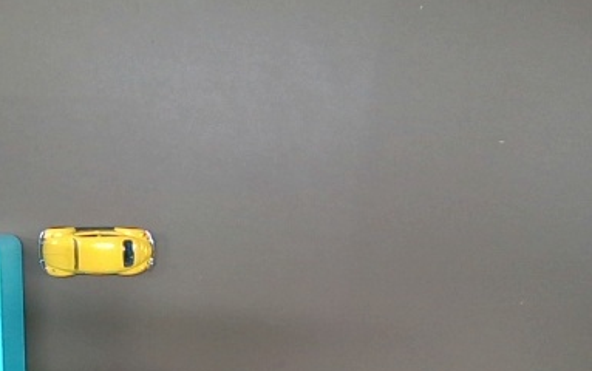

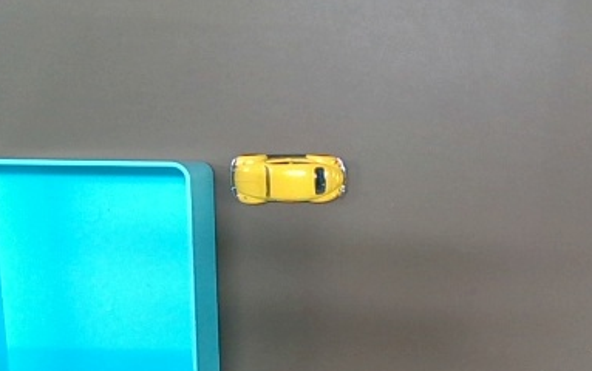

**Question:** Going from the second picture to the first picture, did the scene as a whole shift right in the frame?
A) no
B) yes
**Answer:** A

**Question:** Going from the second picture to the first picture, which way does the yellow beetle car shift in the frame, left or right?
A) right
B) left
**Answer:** B

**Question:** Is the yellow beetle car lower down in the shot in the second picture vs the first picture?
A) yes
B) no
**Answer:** B

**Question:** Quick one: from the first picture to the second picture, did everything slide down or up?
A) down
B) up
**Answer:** B

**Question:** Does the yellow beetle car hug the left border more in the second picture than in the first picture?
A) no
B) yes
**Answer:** A

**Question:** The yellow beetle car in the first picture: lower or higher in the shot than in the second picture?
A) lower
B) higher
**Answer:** A

